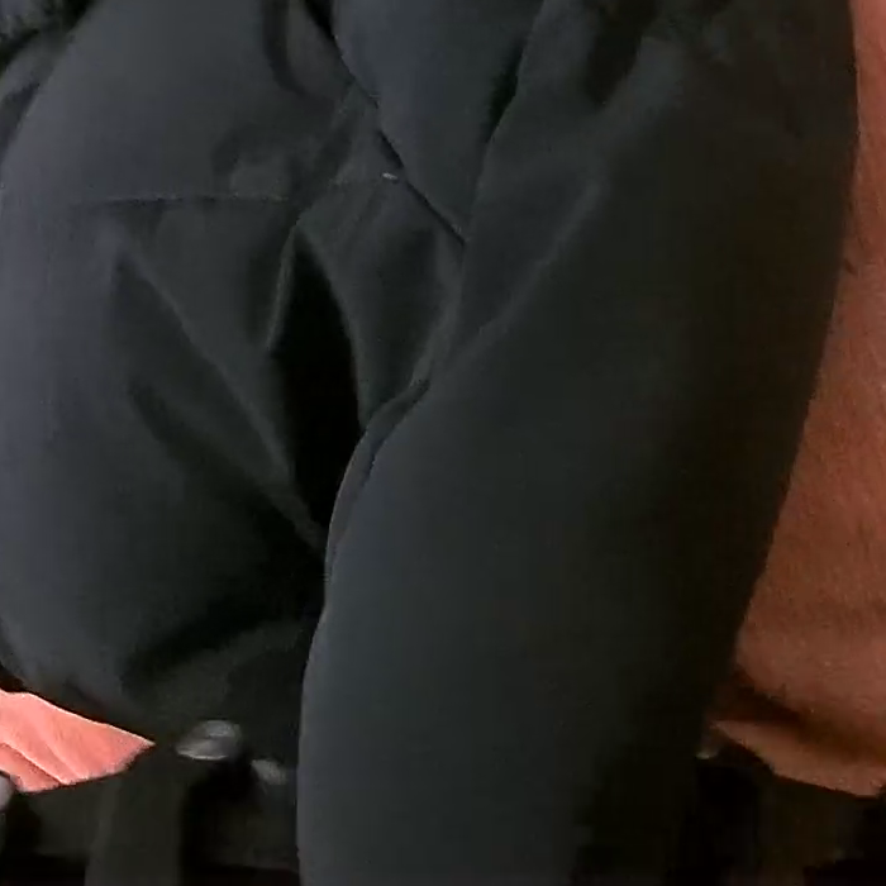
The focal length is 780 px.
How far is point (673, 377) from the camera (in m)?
0.068
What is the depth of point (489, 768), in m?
0.063
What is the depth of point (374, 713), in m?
0.068
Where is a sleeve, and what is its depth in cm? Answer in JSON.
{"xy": [553, 543], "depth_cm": 6.6}
